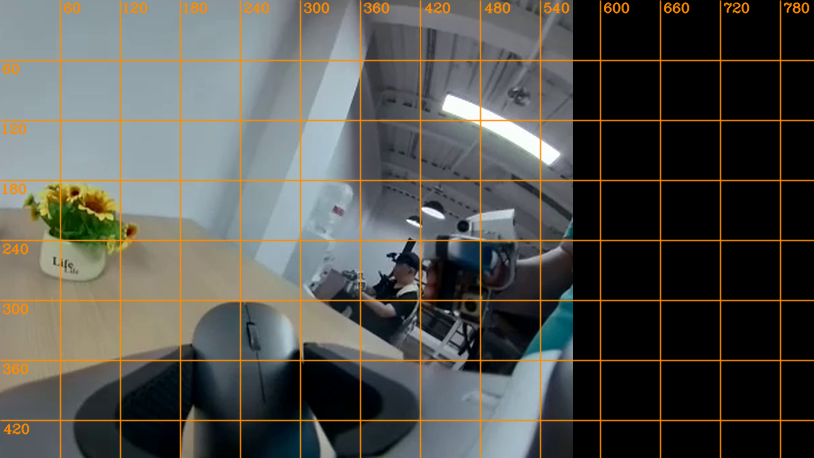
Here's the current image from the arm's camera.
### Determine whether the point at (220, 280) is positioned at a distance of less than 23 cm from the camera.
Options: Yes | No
No

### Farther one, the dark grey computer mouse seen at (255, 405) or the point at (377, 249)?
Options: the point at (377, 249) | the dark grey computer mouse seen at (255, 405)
the point at (377, 249)

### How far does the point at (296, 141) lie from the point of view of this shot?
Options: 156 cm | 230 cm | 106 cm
106 cm

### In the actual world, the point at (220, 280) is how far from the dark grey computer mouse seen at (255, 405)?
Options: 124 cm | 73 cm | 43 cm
43 cm

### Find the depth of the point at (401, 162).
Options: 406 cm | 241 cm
406 cm

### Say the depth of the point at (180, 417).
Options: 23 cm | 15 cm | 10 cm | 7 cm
7 cm

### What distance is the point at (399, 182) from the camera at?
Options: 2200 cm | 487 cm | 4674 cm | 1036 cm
487 cm

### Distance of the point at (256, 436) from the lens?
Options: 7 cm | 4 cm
7 cm

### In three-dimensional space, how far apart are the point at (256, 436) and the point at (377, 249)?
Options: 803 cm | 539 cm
539 cm

